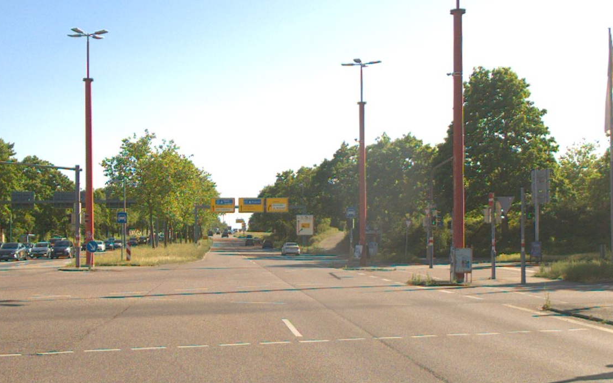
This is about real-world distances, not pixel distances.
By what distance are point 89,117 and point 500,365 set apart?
41312 millimetres

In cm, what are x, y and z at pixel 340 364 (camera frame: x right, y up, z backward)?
(43, -212, -1136)

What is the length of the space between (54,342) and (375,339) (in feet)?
16.8

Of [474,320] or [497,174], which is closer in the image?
[474,320]

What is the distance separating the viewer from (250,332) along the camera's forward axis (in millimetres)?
15082

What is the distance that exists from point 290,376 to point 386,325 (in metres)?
6.75

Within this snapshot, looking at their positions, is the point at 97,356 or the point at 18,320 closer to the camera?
the point at 97,356

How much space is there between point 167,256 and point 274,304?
123 feet

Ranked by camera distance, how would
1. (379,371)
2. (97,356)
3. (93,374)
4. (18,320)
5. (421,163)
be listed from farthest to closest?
(421,163)
(18,320)
(97,356)
(379,371)
(93,374)

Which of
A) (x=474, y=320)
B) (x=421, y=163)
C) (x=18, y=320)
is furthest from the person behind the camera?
(x=421, y=163)

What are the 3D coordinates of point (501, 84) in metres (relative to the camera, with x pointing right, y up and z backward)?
(15.03, 7.87, -70.62)

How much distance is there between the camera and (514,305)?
72.2 feet

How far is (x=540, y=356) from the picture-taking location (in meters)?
12.6

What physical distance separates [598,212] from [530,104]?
990cm

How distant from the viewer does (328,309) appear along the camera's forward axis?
65.4 feet

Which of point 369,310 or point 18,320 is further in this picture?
point 369,310

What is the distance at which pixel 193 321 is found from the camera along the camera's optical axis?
1689 cm

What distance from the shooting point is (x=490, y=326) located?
54.9ft

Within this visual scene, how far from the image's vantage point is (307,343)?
1364cm

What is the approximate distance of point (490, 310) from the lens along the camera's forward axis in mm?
20486

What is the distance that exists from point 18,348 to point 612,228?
219 feet

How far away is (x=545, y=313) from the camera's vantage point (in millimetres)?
19678

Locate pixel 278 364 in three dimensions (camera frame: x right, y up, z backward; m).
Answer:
(-0.36, -2.14, -11.45)
